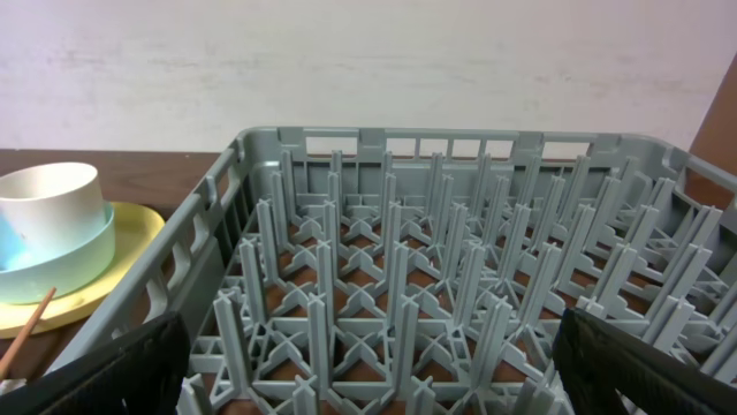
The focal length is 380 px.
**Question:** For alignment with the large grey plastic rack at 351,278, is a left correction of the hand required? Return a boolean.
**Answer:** True

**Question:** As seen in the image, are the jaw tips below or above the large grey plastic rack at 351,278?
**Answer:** Below.

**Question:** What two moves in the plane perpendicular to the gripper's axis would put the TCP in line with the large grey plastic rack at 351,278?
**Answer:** Left: 1.4 cm / down: 13.5 cm.

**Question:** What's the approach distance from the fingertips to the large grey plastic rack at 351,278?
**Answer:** 21.7 cm.

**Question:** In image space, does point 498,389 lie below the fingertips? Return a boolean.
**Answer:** True.

